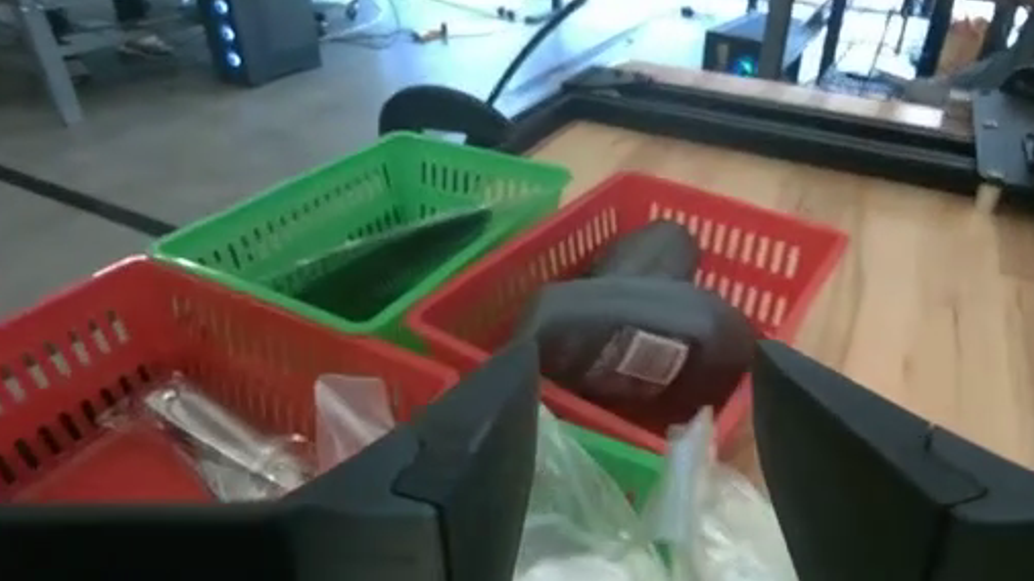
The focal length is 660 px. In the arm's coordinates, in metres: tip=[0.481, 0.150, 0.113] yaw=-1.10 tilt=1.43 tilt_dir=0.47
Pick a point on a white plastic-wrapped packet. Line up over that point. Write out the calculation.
White plastic-wrapped packet: pixel (632, 547)
Where the gripper would land: below the image
Error right in the image ≈ 0.000 m
Error up in the image ≈ 0.017 m
Image right, in the arm's axes = (cos(yaw), sin(yaw)) = (cos(-1.10), sin(-1.10)) = (0.454, -0.891)
Image up, in the arm's axes = (-sin(yaw), cos(yaw)) = (0.891, 0.454)
Move = error right * image right + error up * image up = 0.000 * (0.454, -0.891) + 0.017 * (0.891, 0.454) = (0.015, 0.008) m
Goal = tip + move = (0.481, 0.150) + (0.015, 0.008) = (0.496, 0.158) m
Length of the move = sqrt(0.015^2 + 0.008^2) = 0.017 m
Lined up before the move (within 0.02 m)? 0.017 < 0.02, so yes
